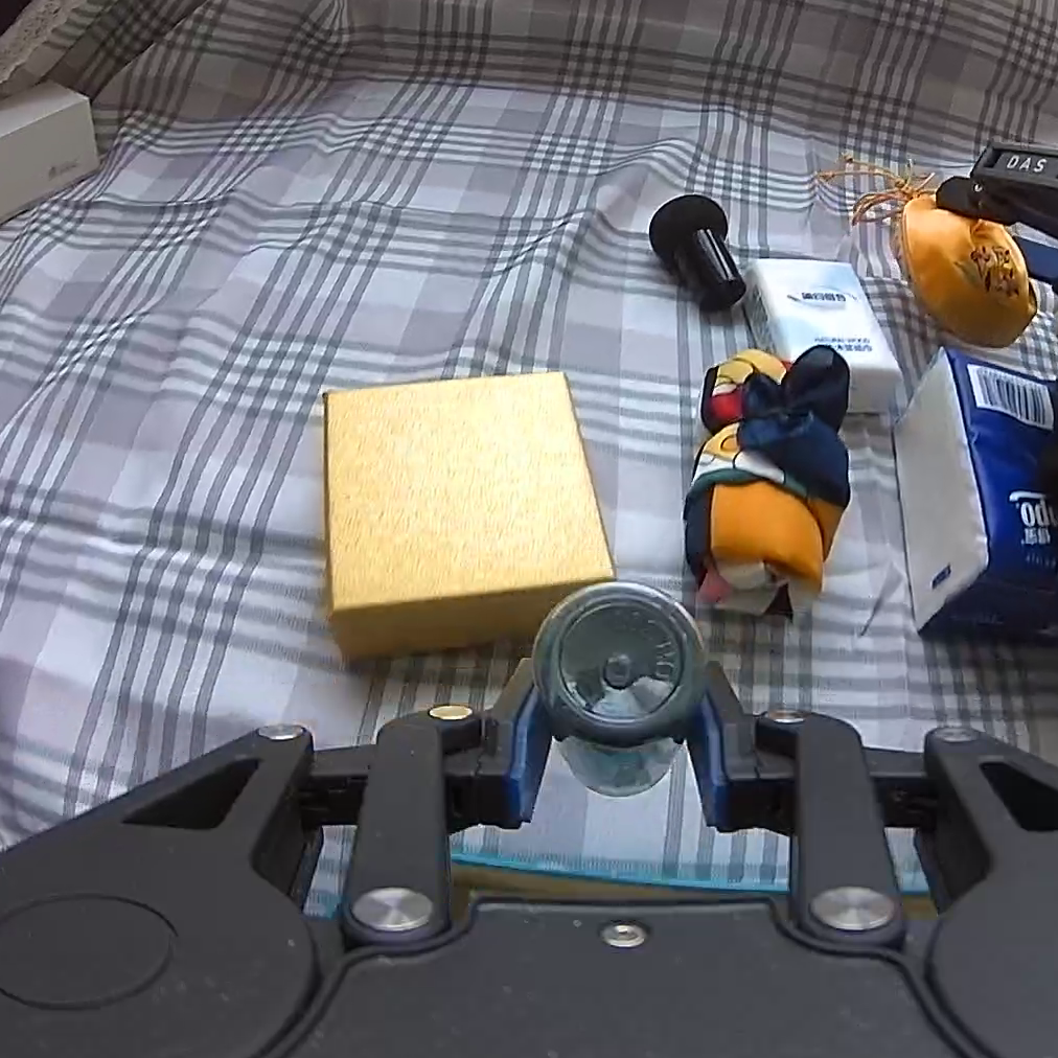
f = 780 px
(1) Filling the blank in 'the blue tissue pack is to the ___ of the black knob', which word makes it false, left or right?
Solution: left
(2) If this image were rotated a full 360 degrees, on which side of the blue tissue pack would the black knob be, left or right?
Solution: left
